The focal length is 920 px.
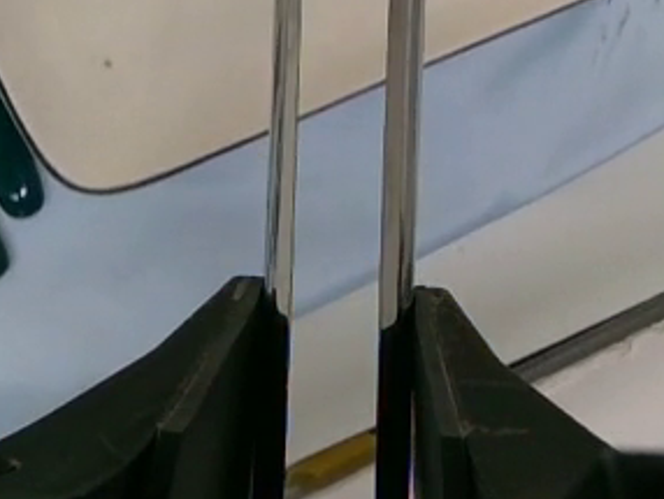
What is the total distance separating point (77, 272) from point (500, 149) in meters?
0.17

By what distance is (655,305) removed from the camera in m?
0.43

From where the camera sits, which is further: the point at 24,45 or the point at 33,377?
the point at 33,377

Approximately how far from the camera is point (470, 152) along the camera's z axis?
362 millimetres

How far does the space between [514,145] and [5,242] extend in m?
0.20

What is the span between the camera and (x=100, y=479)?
70 millimetres

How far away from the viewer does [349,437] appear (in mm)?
385

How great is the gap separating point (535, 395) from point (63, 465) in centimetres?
4.7

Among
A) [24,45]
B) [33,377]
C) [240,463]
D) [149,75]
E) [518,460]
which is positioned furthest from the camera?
[33,377]

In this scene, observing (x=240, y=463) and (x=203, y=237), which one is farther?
(x=203, y=237)

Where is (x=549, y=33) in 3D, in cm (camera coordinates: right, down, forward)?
(8.8, -8.7, 36.2)

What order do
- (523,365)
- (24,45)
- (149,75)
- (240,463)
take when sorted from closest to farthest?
1. (240,463)
2. (24,45)
3. (149,75)
4. (523,365)

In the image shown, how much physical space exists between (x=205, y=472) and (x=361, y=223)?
0.855 feet

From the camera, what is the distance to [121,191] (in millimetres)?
298

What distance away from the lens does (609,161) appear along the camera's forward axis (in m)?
0.40

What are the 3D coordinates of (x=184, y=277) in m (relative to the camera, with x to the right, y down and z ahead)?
(-0.054, 0.010, 0.337)

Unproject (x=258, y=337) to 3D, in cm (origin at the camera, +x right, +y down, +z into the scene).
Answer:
(-1.0, 1.3, 13.2)

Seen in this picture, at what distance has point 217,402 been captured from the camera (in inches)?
4.05

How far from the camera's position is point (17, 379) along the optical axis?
0.32 m

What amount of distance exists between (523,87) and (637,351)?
0.485ft

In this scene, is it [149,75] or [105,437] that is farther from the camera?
[149,75]

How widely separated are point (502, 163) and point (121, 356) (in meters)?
0.17

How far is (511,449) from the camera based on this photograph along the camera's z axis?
0.08m
